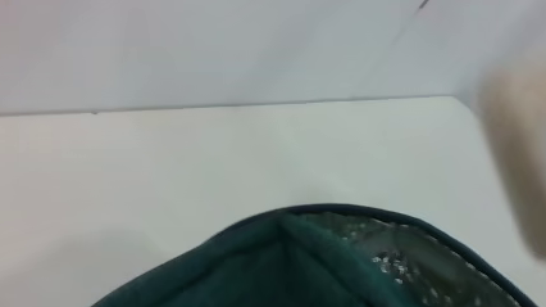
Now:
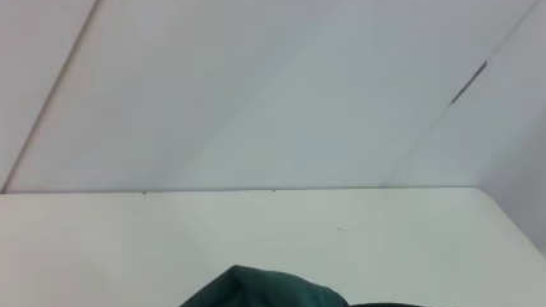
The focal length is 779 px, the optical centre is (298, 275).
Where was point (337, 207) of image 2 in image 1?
[302, 122]
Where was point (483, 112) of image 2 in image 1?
[453, 17]
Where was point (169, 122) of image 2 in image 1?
[113, 39]
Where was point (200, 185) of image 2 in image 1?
[154, 104]
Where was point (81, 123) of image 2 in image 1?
[17, 43]
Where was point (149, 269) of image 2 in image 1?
[101, 193]
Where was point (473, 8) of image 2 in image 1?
out of view
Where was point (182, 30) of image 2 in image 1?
out of view
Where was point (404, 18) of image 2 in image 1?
out of view
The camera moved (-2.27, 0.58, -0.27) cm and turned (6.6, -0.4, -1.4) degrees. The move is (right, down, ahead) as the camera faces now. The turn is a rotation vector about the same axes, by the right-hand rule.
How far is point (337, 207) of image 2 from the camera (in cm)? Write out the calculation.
In image 1: (302, 122)
Lens distortion: small
Corrected for the turn = (302, 122) rotated by (-6.6, 0.4, 1.4) degrees = (310, 214)
Shift in x = 310 - 337 = -27 px
Pixels from centre = 310 - 298 = 12 px
Depth = (focal length × move right - pixels from centre × move ahead) / shift = (779 × (-2.27) - 12 × (-0.27)) / (-27) = (-1768.33 - (-3.24)) / (-27) = -1765.09 / (-27) = 65.4 cm
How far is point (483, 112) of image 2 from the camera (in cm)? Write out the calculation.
In image 1: (453, 17)
Lens distortion: small
Corrected for the turn = (453, 17) rotated by (-6.6, 0.4, 1.4) degrees = (459, 117)
Shift in x = 459 - 483 = -24 px
Pixels from centre = 459 - 298 = 161 px
Depth = (focal length × move right - pixels from centre × move ahead) / shift = (779 × (-2.27) - 161 × (-0.27)) / (-24) = (-1768.33 - (-43.47)) / (-24) = -1724.86 / (-24) = 71.9 cm
